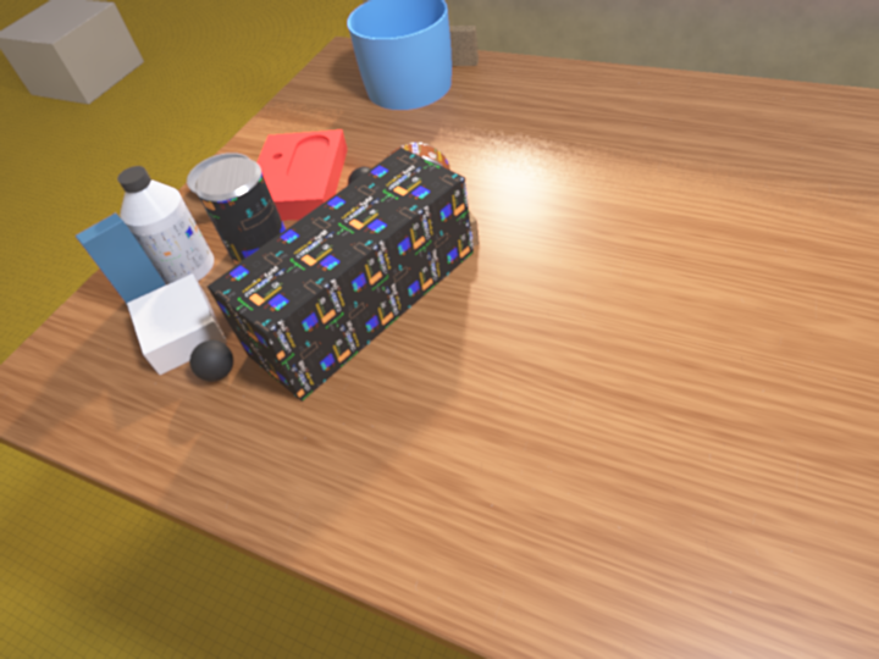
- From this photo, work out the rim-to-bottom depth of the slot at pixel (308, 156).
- 0.5 centimetres
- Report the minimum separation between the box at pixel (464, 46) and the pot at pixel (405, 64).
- 0.8 centimetres
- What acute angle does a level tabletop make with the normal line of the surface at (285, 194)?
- 88 degrees
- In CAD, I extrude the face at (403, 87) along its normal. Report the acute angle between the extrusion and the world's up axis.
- 86 degrees
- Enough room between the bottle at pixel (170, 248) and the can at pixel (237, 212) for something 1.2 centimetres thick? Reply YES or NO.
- YES
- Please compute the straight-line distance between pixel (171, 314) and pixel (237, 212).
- 12.9 centimetres
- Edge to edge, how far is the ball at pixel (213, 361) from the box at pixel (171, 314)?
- 1.4 centimetres
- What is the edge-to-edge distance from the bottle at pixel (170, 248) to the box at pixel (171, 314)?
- 3.1 centimetres
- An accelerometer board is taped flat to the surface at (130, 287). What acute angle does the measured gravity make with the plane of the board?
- 0 degrees
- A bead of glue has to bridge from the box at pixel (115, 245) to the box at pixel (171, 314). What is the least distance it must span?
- 2.2 centimetres
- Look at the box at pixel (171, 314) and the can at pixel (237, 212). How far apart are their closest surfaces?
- 5.2 centimetres
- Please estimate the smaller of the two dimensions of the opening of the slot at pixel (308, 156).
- 4.8 centimetres
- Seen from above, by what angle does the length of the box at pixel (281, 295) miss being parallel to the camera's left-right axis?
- 47 degrees
